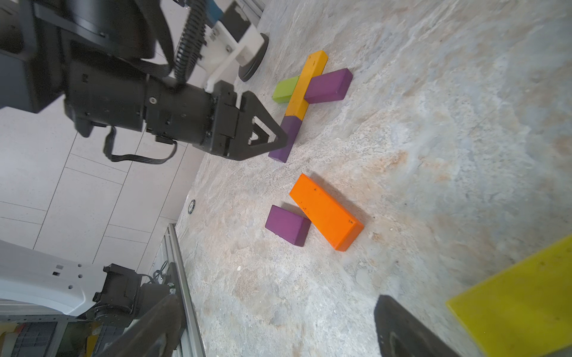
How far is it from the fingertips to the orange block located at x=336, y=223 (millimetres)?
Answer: About 101 millimetres
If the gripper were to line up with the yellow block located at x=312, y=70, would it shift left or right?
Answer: Right
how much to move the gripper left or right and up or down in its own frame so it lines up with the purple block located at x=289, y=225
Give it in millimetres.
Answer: Right 12 millimetres, then down 47 millimetres
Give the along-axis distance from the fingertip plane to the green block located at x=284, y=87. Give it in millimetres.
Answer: About 303 millimetres
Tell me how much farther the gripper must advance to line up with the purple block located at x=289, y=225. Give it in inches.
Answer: About 4.8 inches
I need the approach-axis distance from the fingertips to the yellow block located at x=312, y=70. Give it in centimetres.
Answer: About 25.9 centimetres
